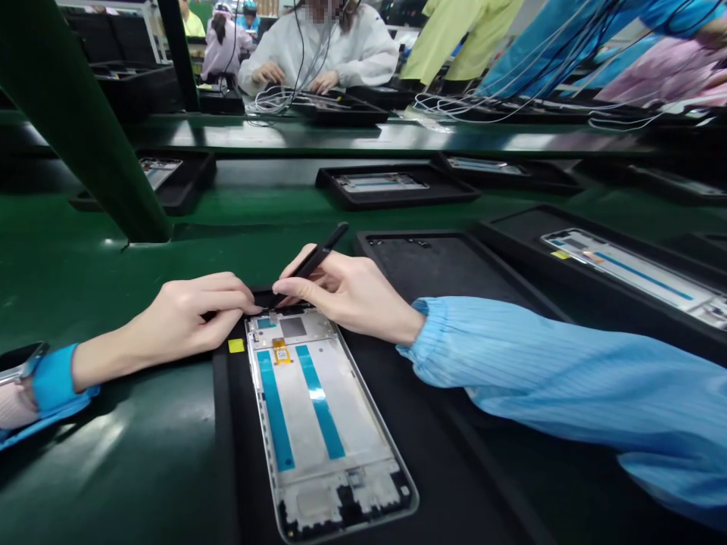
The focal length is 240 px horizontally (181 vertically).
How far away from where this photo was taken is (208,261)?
0.22 m

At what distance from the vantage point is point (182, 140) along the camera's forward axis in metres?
0.65

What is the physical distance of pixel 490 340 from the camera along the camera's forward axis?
0.17 metres

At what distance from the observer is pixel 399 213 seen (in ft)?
1.31

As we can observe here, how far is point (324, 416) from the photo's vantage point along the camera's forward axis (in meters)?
0.16

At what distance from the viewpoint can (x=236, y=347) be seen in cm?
16.3

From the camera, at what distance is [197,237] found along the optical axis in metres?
0.24

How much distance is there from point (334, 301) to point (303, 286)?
25mm

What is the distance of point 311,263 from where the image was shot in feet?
0.54

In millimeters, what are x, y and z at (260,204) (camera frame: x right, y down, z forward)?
(-158, -145, 346)

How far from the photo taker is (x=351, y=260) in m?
0.17

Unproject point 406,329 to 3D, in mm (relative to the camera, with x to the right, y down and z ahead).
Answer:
(25, 49, 177)

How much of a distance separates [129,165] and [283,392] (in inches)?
10.90

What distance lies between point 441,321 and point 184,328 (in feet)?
0.55

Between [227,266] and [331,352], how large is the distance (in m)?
0.16

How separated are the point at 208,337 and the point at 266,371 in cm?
5.6

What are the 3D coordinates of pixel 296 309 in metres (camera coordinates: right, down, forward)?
(-0.058, 0.043, 0.204)

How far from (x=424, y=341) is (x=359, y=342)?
0.05m
